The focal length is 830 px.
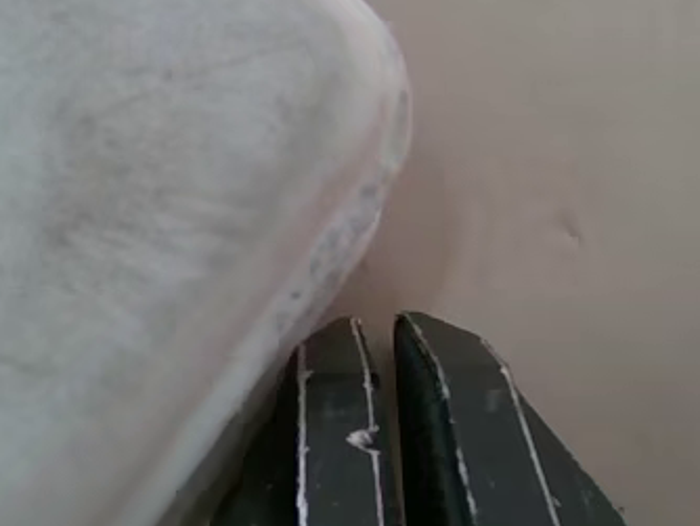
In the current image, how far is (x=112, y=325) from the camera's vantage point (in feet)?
0.242

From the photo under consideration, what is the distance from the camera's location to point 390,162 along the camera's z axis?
0.276ft

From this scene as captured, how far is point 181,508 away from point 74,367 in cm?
1.6

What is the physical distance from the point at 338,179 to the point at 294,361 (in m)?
0.018

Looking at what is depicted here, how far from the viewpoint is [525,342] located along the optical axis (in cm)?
10.1

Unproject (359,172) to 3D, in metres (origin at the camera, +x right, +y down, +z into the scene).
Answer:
(0.001, -0.009, 0.079)

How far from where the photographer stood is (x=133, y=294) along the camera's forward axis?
0.243 feet

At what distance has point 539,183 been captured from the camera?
0.355 feet

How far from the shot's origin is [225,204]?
0.247 feet

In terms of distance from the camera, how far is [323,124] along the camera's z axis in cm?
7.7

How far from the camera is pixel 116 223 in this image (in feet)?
0.249

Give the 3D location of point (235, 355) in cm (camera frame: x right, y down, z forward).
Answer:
(-1.0, 0.8, 7.3)

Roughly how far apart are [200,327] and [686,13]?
86mm

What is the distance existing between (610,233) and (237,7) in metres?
0.056

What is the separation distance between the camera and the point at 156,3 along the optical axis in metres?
0.081

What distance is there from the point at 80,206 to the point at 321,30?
0.094 ft

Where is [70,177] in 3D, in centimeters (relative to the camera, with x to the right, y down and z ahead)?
(-2.7, -0.8, 7.7)
